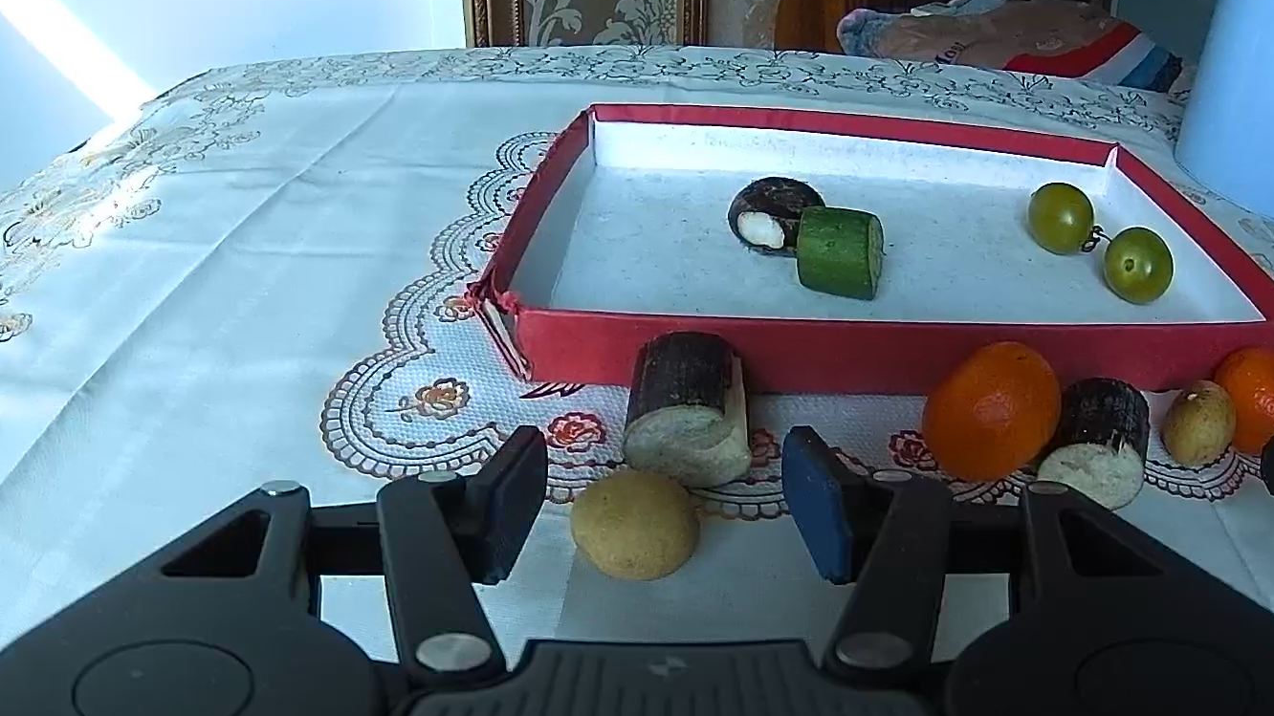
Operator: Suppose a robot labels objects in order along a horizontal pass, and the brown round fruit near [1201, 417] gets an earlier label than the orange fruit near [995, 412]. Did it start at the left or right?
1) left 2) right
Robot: 2
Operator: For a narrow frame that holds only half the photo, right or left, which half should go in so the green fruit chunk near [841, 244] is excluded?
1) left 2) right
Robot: 1
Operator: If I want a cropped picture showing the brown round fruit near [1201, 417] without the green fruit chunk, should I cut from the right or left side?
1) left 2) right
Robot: 1
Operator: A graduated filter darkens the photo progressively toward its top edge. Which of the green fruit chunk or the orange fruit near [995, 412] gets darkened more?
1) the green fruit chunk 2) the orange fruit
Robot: 1
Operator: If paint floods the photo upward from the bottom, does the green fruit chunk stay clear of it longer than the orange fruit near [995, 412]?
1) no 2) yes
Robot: 2
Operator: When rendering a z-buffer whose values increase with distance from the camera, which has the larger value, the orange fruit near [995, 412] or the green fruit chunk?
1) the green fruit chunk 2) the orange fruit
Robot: 1
